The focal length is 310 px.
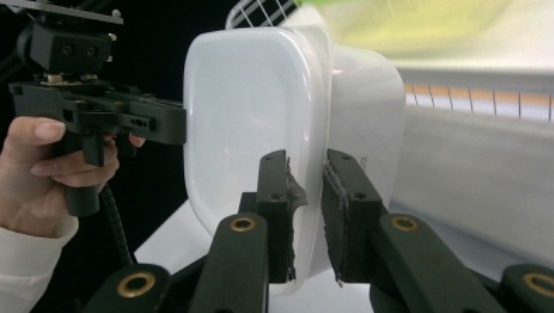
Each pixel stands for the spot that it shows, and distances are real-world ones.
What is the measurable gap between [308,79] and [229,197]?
103mm

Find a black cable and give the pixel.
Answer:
[114, 222]

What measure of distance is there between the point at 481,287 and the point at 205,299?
1.78 inches

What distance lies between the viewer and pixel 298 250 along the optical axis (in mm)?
104

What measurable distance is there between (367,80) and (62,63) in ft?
0.72

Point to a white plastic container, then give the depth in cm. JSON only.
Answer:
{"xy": [263, 131], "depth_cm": 13.9}

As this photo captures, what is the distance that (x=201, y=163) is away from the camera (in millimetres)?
202

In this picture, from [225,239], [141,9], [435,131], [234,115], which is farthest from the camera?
[141,9]

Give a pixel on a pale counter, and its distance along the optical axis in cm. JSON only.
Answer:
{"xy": [165, 249], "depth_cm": 54.6}

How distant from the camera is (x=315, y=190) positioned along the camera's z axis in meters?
0.10

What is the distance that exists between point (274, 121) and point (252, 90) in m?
0.03

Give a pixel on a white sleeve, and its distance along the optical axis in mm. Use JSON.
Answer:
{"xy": [10, 264], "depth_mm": 274}

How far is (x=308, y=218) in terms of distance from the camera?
0.10m

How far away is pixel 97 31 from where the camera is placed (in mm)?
241

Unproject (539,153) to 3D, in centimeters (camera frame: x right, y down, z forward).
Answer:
(27.4, -0.3, 31.5)

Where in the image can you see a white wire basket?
(263, 9)

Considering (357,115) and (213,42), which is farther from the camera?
(213,42)

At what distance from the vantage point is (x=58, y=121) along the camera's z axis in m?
0.21

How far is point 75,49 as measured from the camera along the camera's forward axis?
227 mm

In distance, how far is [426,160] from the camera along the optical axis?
37.9cm

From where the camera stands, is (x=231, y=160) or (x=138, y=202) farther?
(x=138, y=202)

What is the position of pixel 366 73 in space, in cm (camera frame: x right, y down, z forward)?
(4.1, -3.8, 14.0)
